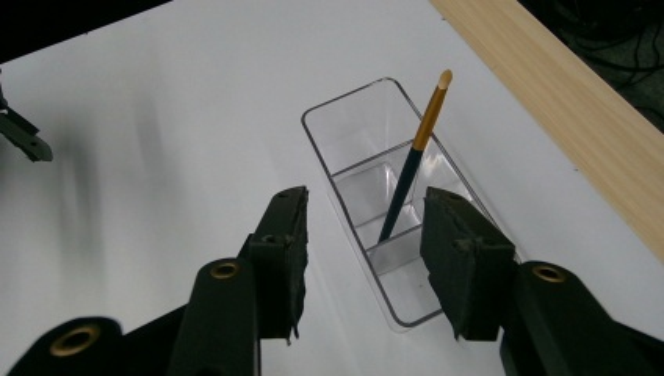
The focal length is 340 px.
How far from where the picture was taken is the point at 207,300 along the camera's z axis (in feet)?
0.20

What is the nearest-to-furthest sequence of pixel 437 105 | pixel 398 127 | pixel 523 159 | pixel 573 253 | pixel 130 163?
pixel 437 105
pixel 398 127
pixel 573 253
pixel 523 159
pixel 130 163

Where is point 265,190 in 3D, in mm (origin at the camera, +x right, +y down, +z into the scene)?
(-58, 2, 300)

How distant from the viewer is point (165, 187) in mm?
315

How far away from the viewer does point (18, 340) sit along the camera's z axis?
0.27m

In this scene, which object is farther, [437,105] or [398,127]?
[398,127]

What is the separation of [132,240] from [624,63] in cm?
163.2

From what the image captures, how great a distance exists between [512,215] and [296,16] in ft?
1.02

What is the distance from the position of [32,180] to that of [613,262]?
514 mm

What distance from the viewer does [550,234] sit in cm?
25.5

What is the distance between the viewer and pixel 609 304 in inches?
9.11

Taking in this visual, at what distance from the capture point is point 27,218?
320 millimetres

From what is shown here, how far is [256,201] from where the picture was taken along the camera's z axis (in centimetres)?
29.6

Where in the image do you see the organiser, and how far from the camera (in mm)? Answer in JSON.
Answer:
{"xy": [367, 133], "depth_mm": 224}

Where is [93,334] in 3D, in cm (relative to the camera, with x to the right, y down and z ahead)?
(-4.0, 2.4, 5.6)

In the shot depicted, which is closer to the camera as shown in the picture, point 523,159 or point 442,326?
point 442,326

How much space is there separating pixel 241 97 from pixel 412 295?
250 millimetres

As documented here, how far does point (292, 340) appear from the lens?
0.24m
